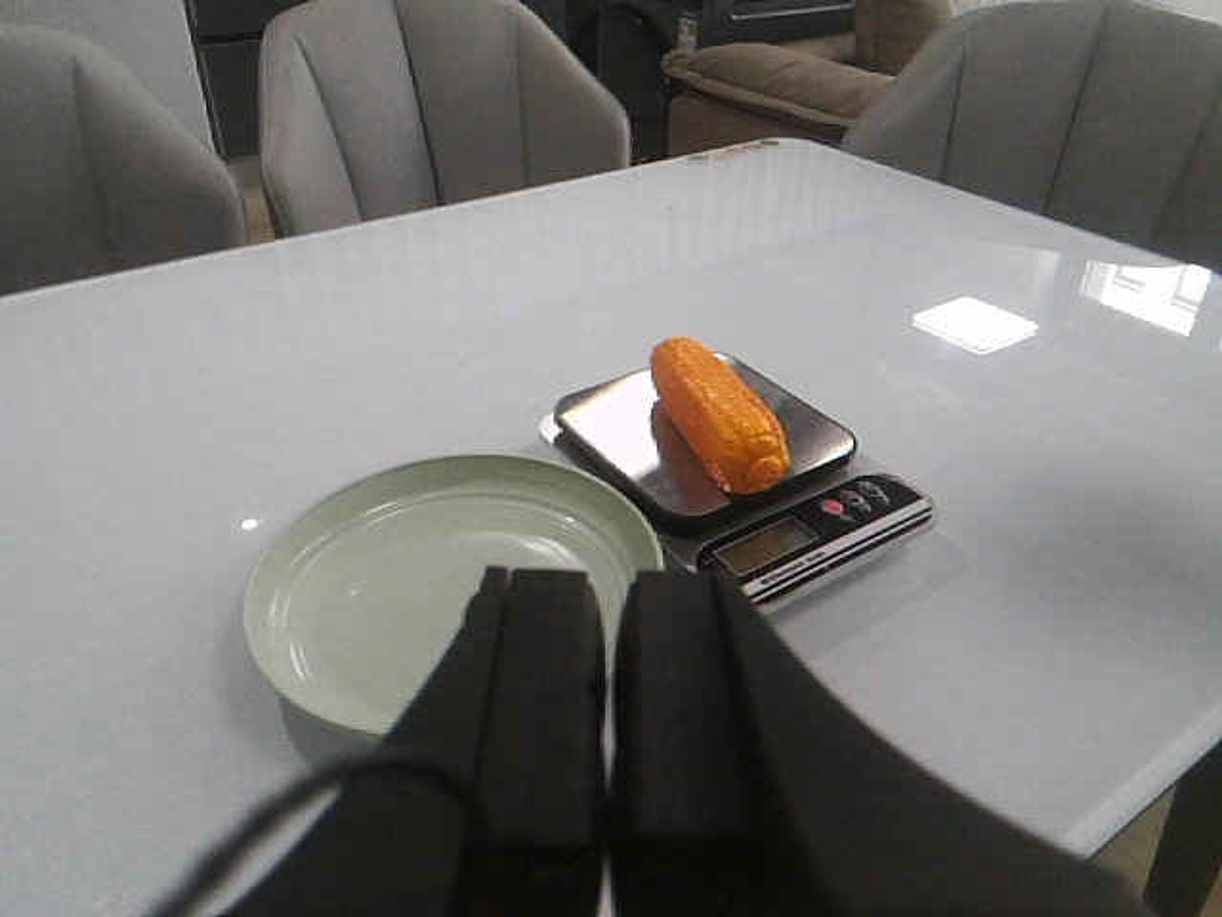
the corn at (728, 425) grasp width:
1.7in
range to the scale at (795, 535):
19.0in
